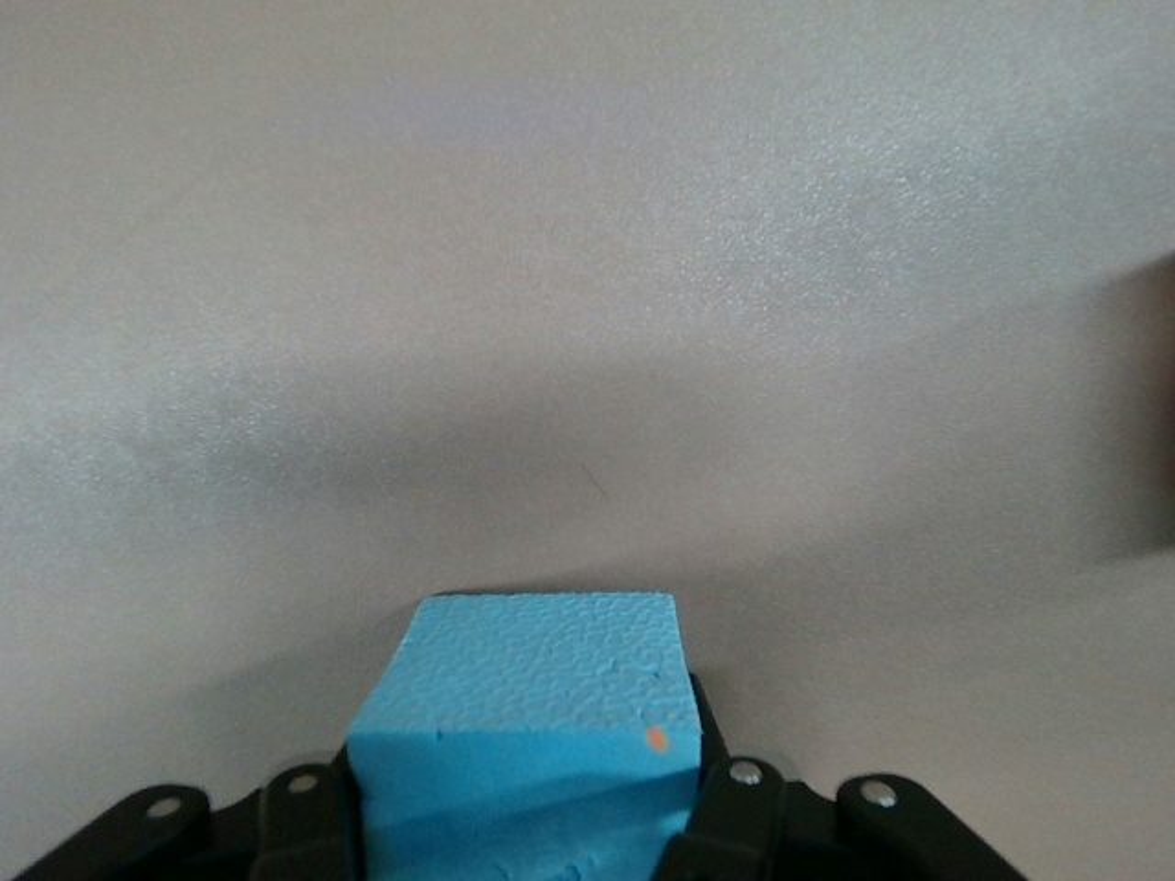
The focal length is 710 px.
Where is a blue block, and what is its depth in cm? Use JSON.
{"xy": [524, 744], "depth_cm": 11.3}
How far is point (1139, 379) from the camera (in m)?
0.160
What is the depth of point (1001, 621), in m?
0.168
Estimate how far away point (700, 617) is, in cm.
17.0
